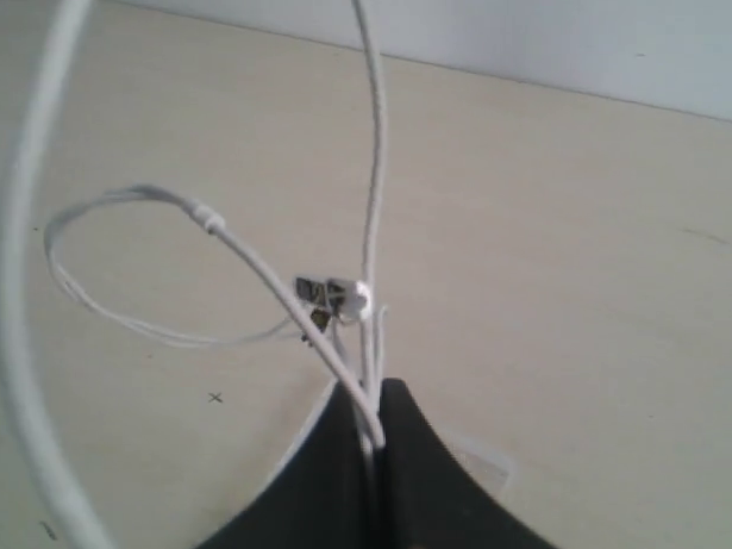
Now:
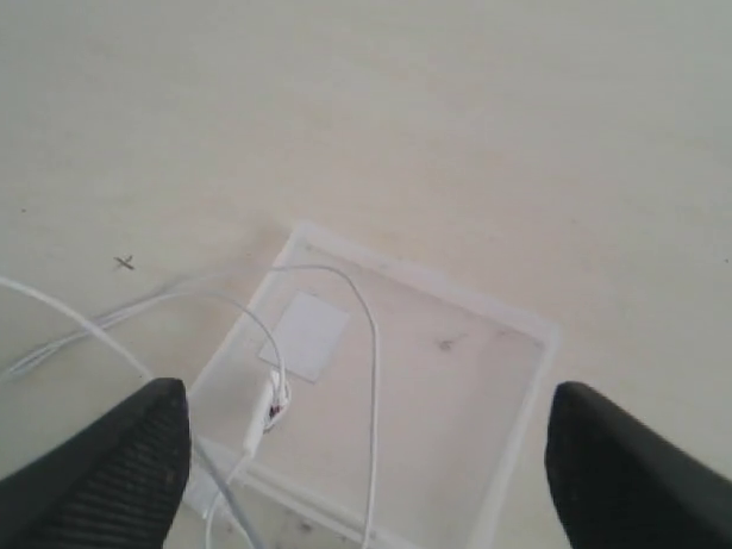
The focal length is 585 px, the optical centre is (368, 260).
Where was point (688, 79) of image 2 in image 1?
[635, 275]
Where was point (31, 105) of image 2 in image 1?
[163, 287]
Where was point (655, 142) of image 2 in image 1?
[605, 325]
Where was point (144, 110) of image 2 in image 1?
[238, 292]
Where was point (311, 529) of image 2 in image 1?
out of view
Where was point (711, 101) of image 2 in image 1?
[652, 294]
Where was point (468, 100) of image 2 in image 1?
[466, 288]
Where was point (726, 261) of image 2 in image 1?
[653, 422]
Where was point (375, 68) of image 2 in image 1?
[401, 262]
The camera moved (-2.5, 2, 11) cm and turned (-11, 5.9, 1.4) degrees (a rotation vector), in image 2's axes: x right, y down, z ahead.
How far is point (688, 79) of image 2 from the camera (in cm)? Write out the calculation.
Match in image 1: (635, 275)
Lens distortion: small
With the camera's turn undone = (635, 275) rotated by (11, -5.9, -1.4) degrees = (567, 158)
Parallax in x = 567 - 688 = -121 px
Pixels from centre = 567 - 368 = 199 px
Depth = (focal length × move right - pixels from centre × move ahead) / parallax = (585 × (-2.5) - 199 × 11) / (-121) = (-1462.5 - 2189) / (-121) = -3651.5 / (-121) = 30.2 cm
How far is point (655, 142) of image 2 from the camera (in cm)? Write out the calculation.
Match in image 1: (605, 325)
Lens distortion: small
With the camera's turn undone = (605, 325) rotated by (11, -5.9, -1.4) degrees = (537, 207)
Parallax in x = 537 - 655 = -118 px
Pixels from centre = 537 - 368 = 169 px
Depth = (focal length × move right - pixels from centre × move ahead) / parallax = (585 × (-2.5) - 169 × 11) / (-118) = (-1462.5 - 1859) / (-118) = -3321.5 / (-118) = 28.1 cm
